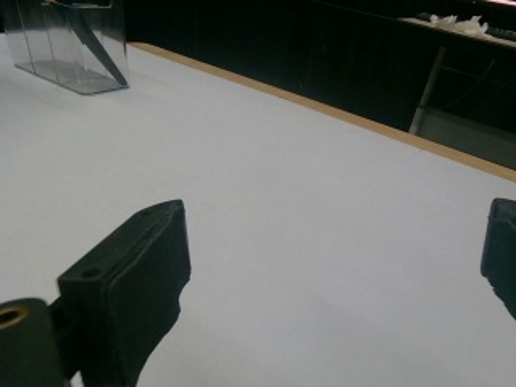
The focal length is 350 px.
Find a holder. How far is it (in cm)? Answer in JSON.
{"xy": [68, 41], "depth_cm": 34.7}
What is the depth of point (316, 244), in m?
0.234
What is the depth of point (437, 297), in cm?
21.2
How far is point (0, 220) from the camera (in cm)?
20.0
